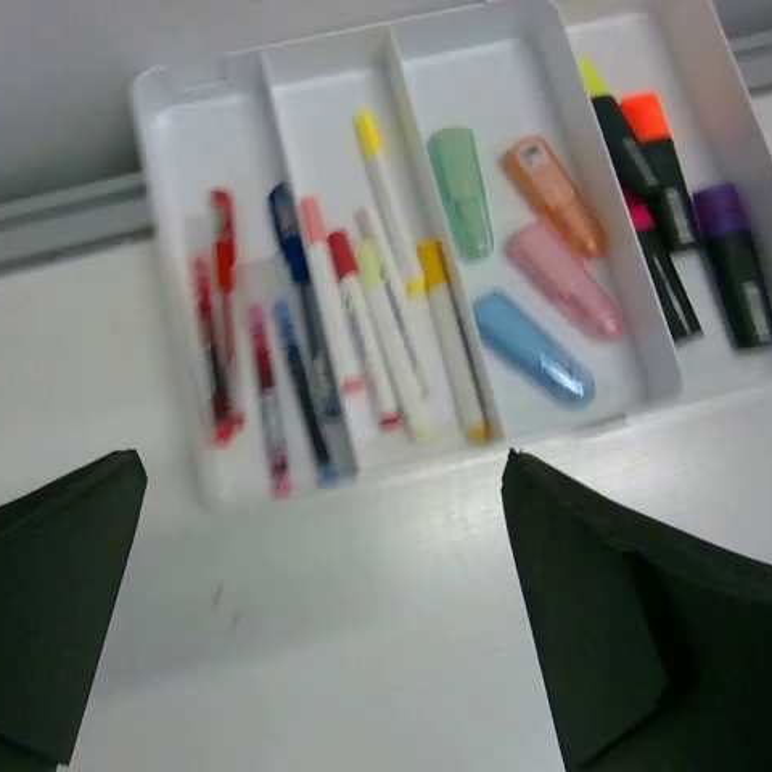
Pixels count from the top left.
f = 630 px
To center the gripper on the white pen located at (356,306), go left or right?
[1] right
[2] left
[1] right
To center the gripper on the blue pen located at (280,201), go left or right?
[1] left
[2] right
[1] left
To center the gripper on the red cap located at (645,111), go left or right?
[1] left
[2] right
[2] right
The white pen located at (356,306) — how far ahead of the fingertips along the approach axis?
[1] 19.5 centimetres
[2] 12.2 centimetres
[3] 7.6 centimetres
[1] 19.5 centimetres
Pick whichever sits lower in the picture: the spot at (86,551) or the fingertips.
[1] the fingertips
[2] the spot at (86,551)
[2] the spot at (86,551)
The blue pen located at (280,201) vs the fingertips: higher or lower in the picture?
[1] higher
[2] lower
[1] higher
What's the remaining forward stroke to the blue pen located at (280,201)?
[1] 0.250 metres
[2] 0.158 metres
[1] 0.250 metres
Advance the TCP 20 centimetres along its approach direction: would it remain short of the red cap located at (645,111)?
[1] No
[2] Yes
[2] Yes
